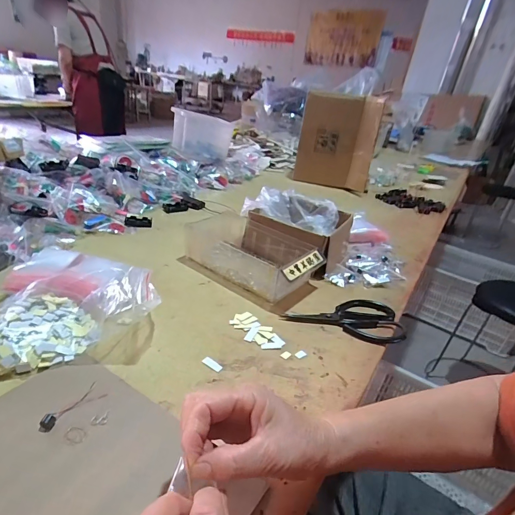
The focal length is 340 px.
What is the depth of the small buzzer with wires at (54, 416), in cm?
35.7
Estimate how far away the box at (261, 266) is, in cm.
64.2
